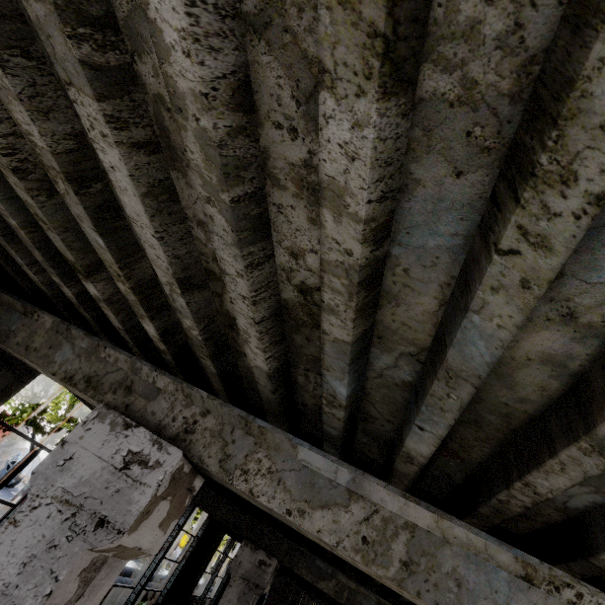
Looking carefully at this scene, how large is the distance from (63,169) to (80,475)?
1.84 meters

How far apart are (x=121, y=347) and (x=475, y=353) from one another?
3.54 metres

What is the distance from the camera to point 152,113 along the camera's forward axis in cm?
130

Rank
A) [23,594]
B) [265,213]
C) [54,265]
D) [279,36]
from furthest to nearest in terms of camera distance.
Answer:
[54,265], [23,594], [265,213], [279,36]

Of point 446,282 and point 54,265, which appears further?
point 54,265

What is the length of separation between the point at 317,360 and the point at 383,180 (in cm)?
127

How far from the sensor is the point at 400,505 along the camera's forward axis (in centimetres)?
181

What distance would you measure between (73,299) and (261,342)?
87.2 inches

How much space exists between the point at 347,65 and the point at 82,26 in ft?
3.14

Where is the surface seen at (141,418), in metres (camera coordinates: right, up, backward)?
(-1.22, -0.88, -2.41)

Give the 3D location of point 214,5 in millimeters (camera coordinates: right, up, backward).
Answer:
(-234, 793, -853)

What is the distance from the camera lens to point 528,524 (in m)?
2.08

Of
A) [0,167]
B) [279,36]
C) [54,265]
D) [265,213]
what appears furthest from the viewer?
[54,265]

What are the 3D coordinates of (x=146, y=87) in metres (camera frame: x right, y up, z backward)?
(-0.60, 0.83, -1.23)

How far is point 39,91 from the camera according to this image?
4.62 feet

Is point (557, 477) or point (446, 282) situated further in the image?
point (557, 477)

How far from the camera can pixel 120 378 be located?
2595mm

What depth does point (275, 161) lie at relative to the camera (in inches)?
46.1

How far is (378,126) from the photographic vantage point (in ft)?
2.61

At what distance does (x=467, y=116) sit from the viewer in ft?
2.68

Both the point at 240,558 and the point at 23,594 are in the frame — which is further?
the point at 240,558

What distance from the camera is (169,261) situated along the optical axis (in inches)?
66.7

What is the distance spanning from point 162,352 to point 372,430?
1.86 metres
